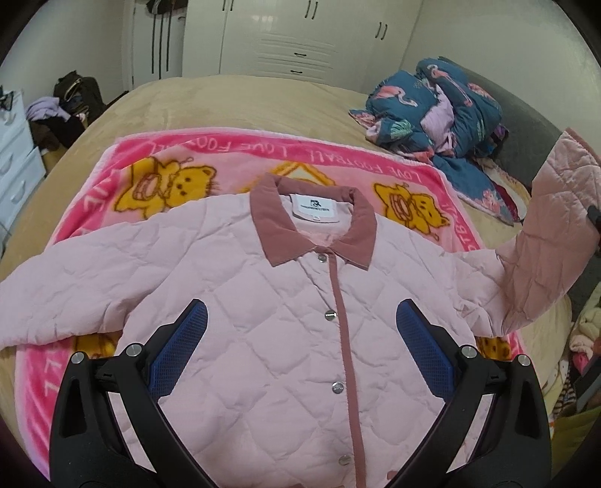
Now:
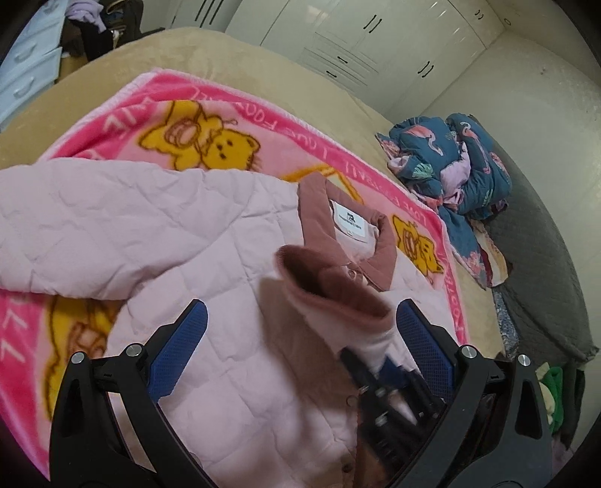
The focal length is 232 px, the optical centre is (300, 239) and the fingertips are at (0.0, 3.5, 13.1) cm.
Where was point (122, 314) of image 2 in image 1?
[120, 340]
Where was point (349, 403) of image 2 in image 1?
[334, 391]
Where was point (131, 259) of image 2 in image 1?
[114, 297]
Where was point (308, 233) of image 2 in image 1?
[263, 233]
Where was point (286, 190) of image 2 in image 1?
[236, 202]
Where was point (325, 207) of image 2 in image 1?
[276, 203]
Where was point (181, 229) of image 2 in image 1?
[149, 265]
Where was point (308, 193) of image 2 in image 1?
[257, 196]
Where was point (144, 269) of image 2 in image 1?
[124, 302]
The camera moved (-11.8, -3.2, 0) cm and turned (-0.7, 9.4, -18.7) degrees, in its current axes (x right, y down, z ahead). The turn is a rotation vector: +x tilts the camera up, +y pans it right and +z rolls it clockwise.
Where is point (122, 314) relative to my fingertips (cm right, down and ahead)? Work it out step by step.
Same point in image 1: (120, 340)
Lens distortion: too large to triangulate
Estimated depth ≈ 16.5 cm
Right of the camera ≈ -17.1 cm
Down from the camera ≈ 7.2 cm
From the fingertips = (right, down, depth) - fingertips = (-17.1, 7.2, 16.5) - (0.0, 3.5, 13.1) = (-17.1, 3.7, 3.4) cm
Would closing now pinch that exact spot? no
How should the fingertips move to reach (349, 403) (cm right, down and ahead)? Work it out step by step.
Same point in image 1: (334, 391)
Lens distortion: too large to triangulate
Estimated depth ≈ 23.3 cm
Right of the camera ≈ 6.1 cm
Down from the camera ≈ 20.6 cm
From the fingertips = (right, down, depth) - fingertips = (6.1, 20.6, 23.3) - (0.0, 3.5, 13.1) = (6.1, 17.1, 10.2) cm
Would closing now pinch that exact spot? no
